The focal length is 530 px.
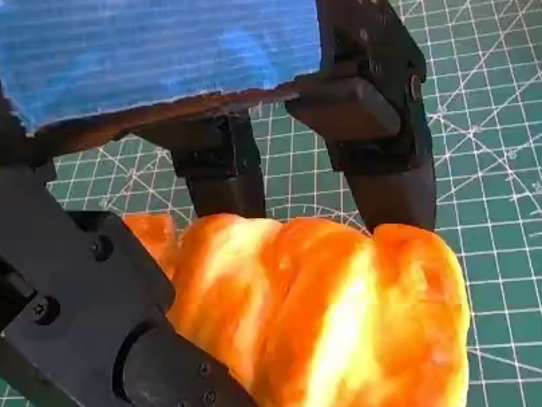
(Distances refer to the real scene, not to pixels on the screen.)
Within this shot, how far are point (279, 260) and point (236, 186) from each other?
26mm

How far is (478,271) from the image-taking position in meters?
0.16

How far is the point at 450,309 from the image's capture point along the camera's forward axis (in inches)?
4.44

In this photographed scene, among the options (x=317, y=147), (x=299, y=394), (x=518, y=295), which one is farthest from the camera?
(x=317, y=147)

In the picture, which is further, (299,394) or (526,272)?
(526,272)

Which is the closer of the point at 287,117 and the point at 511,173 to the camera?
the point at 511,173

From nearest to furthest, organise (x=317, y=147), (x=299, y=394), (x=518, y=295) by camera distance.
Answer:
1. (x=299, y=394)
2. (x=518, y=295)
3. (x=317, y=147)

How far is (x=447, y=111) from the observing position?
0.19 meters

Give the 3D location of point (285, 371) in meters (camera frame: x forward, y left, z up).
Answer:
(0.113, -0.003, -0.035)

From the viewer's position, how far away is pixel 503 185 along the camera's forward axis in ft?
0.56

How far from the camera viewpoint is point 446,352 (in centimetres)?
10.9

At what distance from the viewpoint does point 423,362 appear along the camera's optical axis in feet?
0.36

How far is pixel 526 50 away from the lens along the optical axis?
0.20 meters

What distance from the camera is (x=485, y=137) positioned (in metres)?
0.18

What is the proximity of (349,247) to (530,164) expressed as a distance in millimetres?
91

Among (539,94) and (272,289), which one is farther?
(539,94)

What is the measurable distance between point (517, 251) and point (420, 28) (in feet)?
0.36

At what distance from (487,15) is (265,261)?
158 millimetres

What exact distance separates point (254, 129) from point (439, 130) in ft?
0.24

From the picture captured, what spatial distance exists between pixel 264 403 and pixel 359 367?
0.072 ft

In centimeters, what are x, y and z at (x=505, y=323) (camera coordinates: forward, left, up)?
(15.0, -6.8, -3.5)

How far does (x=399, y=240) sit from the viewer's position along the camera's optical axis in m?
0.12

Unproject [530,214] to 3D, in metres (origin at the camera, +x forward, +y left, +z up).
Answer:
(0.163, -0.084, -0.004)
